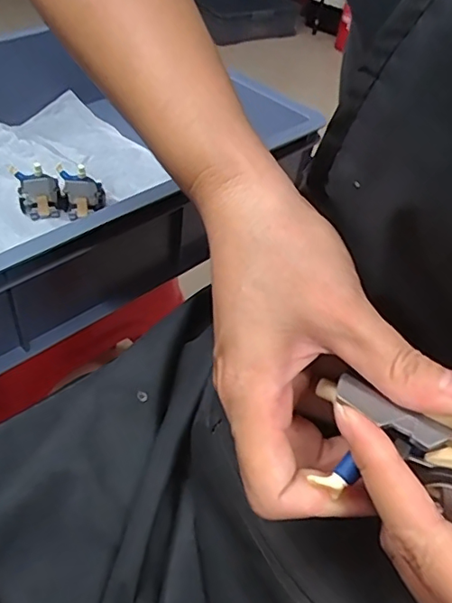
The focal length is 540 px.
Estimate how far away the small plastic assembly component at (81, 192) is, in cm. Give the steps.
Opposite edges: (60, 165), (72, 220)
Actual size ≈ 6.5 cm
Size in the image = √((72 - 60)² + (220 - 165)²) = 56 px
Distance = focal length × actual size / size in the image = 540 × 6.5 / 56 = 62.7 cm
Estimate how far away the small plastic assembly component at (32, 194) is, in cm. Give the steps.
Opposite edges: (35, 162), (50, 218)
Actual size ≈ 6.6 cm
Size in the image = √((50 - 35)² + (218 - 162)²) = 58 px
Distance = focal length × actual size / size in the image = 540 × 6.6 / 58 = 61.4 cm
